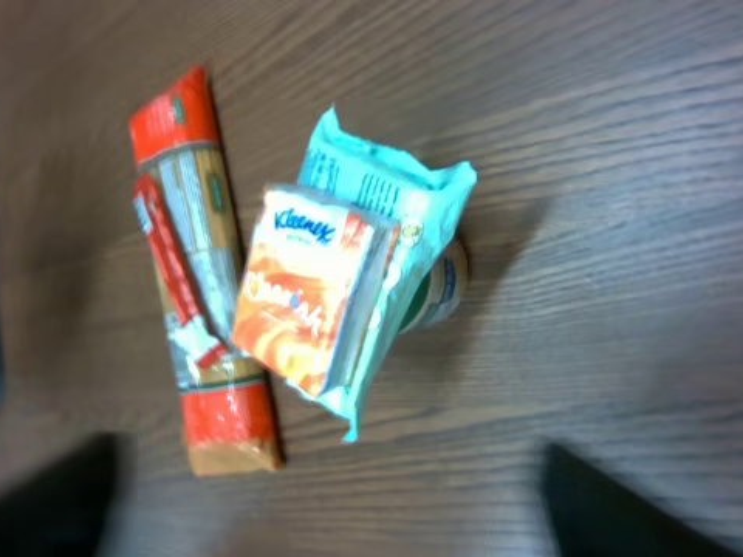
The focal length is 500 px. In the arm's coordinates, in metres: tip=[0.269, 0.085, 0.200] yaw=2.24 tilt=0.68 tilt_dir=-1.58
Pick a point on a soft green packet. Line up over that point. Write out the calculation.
Soft green packet: at (361, 170)
Where the gripper would land: (538, 334)
Error right in the picture ≈ -0.048 m
Error up in the picture ≈ 0.075 m
Picture right, in the arm's axes = (cos(yaw), sin(yaw)) = (cos(2.24), sin(2.24)) = (-0.620, 0.784)
Picture up, in the arm's axes = (-sin(yaw), cos(yaw)) = (-0.784, -0.620)
Move = error right × picture right + error up × picture up = -0.048 × (-0.620, 0.784) + 0.075 × (-0.784, -0.620) = (-0.029, -0.084) m
Goal = tip + move = (0.269, 0.085) + (-0.029, -0.084) = (0.240, 0.001) m
Length of the move = √((-0.029)² + (-0.084)²) = 0.089 m
Lined up before moving (within 0.02 m)? 0.089 ≥ 0.02, so no
